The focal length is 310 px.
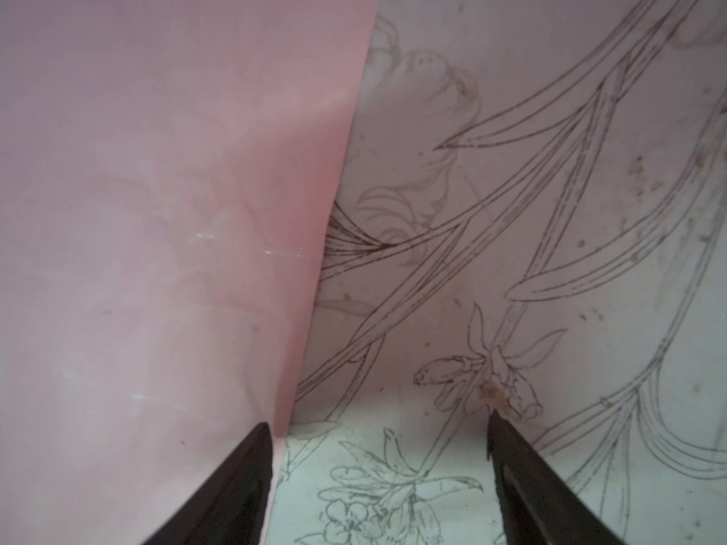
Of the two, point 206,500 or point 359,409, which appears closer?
point 206,500

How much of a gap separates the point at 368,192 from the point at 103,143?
0.076 meters

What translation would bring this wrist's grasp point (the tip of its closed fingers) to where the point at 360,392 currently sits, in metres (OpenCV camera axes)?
(-0.005, -0.013, 0.003)

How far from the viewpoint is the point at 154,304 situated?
0.099 m

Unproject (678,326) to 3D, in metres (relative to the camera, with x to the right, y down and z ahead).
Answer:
(0.093, 0.015, 0.085)

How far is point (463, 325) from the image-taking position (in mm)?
91

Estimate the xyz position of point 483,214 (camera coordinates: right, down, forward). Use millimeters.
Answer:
(34, -16, 85)

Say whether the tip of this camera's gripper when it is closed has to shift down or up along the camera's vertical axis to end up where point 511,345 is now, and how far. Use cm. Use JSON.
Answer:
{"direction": "up", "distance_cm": 2.8}

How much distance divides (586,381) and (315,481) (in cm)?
9.3

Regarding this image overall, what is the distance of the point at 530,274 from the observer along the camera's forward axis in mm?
86

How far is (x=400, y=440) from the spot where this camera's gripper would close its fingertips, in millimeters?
10

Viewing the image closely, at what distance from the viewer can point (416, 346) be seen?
94mm

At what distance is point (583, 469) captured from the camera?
0.316 feet

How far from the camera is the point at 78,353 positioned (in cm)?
10.4

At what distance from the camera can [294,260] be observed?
9.2 cm

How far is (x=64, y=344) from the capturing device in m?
0.104

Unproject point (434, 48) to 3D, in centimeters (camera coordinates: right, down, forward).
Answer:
(1.9, -5.5, 7.8)

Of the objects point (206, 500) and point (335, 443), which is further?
point (335, 443)

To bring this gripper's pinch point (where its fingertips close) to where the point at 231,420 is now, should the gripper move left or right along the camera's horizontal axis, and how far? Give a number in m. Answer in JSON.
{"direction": "left", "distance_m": 0.048}

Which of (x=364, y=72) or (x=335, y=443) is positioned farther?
(x=335, y=443)

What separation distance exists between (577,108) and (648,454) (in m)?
0.102

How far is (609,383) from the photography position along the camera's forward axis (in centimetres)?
9.0

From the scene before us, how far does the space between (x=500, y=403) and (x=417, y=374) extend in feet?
0.090

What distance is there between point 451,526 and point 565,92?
131mm

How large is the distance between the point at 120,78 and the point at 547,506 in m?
0.144
